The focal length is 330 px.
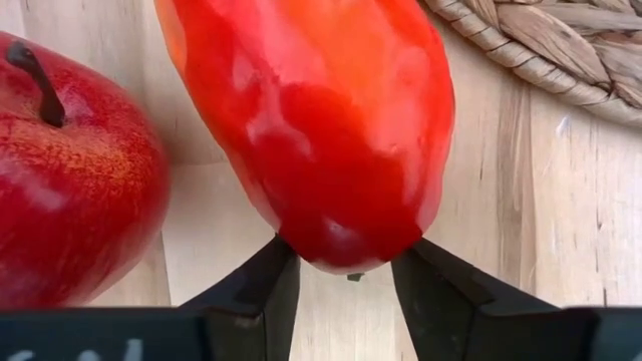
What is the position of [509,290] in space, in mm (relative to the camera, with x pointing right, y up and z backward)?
(37, -21, -63)

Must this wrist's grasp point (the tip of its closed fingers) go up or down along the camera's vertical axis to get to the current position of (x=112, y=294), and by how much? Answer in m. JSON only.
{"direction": "down", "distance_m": 0.030}

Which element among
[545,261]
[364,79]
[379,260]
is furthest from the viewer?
[545,261]

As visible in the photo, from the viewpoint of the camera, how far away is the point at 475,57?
0.360 feet

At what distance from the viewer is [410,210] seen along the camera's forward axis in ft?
0.26

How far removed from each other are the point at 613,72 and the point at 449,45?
0.05m

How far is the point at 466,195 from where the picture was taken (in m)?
0.12

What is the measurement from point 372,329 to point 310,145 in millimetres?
94

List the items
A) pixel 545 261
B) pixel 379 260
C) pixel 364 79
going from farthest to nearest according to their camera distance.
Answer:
pixel 545 261 → pixel 379 260 → pixel 364 79

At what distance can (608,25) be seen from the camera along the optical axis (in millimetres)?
95

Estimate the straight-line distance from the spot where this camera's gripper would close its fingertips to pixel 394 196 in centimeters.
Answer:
3.8

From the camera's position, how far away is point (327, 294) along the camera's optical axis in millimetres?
129

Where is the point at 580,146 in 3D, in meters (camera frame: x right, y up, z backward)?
(0.090, 0.012, -0.111)

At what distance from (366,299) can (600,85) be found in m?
0.11

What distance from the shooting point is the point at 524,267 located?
120mm

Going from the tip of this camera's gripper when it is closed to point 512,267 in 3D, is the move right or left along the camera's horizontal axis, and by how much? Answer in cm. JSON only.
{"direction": "right", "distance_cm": 6.1}

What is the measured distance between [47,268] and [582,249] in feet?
0.54

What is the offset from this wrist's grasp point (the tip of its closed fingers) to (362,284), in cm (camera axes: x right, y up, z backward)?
(0.6, -2.1, -1.8)

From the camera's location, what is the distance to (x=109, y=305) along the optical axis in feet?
0.46

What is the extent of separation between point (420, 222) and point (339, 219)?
0.079 ft

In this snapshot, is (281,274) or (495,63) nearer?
(281,274)

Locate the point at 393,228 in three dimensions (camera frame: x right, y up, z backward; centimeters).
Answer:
(1.8, -1.1, -7.9)

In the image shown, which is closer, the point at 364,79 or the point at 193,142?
the point at 364,79

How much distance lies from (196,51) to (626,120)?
129 mm

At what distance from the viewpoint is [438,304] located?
7.1 centimetres

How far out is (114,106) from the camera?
0.301 ft

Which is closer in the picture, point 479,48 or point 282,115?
point 282,115
